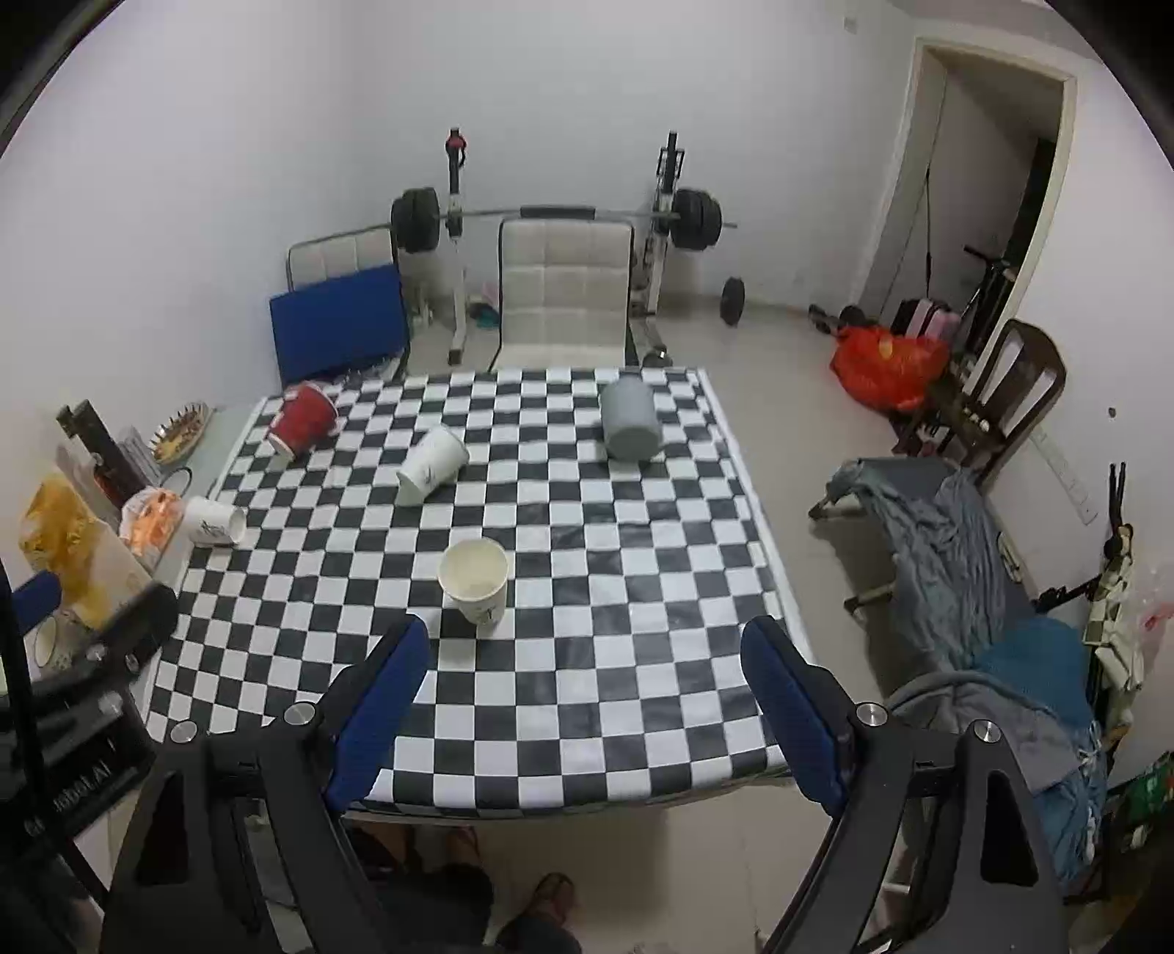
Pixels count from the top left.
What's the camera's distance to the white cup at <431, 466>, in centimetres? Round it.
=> Estimated at 58 centimetres.
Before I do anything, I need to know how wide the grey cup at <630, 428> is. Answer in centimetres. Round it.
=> Just about 8 centimetres.
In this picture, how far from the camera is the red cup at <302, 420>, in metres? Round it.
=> The camera is 0.63 metres from the red cup at <302, 420>.
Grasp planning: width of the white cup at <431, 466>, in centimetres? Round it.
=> Somewhere near 7 centimetres.
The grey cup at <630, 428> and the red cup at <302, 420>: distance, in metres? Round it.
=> Around 0.52 metres.
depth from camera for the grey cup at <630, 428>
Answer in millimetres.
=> That's 625 millimetres.
